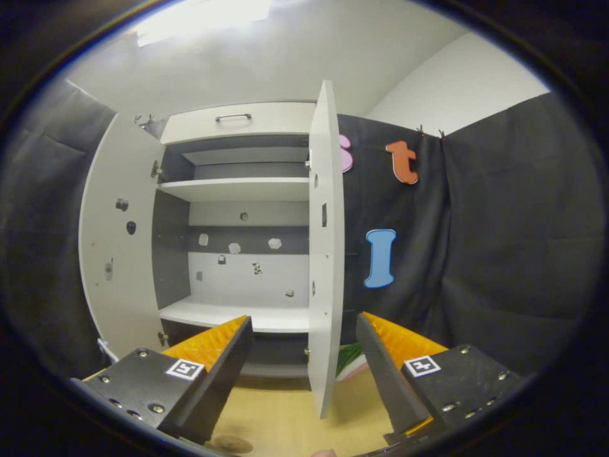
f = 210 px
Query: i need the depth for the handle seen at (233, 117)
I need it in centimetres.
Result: 54.9 cm
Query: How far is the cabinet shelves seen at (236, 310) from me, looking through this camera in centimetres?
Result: 66.7 cm
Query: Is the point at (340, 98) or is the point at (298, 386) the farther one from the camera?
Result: The point at (340, 98)
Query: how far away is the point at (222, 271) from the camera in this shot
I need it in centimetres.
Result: 79.8 cm
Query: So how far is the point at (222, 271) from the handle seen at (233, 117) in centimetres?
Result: 67.5 cm
